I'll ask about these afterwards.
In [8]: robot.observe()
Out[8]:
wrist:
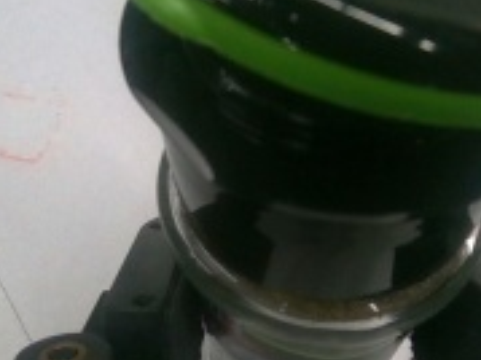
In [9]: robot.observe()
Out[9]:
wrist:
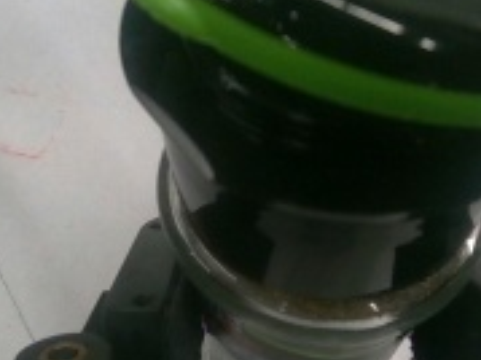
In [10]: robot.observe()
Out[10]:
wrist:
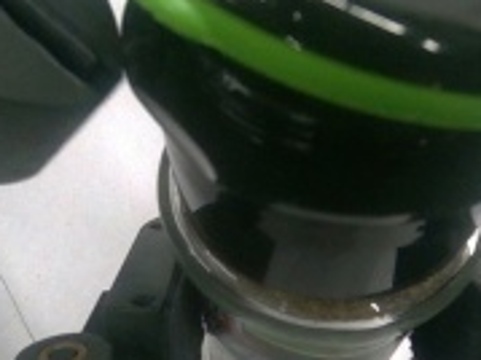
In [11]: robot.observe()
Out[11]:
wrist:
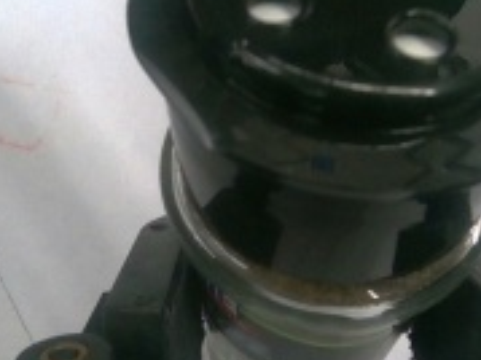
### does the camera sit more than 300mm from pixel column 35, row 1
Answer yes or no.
no

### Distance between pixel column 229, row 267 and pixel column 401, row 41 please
Roughly 26mm.

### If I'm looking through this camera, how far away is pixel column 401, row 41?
39mm, roughly.

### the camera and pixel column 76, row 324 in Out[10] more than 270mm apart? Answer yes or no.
no

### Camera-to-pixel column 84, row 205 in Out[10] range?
Roughly 163mm.

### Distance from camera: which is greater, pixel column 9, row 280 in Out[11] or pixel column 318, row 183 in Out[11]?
Pixel column 9, row 280 in Out[11].

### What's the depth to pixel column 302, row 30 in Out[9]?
I'd estimate 42mm.

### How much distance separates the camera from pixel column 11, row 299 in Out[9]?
Roughly 148mm from the viewpoint.

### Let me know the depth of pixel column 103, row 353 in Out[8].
Roughly 66mm.

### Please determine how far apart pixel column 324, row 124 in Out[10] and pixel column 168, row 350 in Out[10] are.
Around 41mm.

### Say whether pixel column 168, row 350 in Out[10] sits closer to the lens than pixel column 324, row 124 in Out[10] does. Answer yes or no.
no

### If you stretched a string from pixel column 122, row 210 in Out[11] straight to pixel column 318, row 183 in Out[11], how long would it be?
Straight line: 127mm.

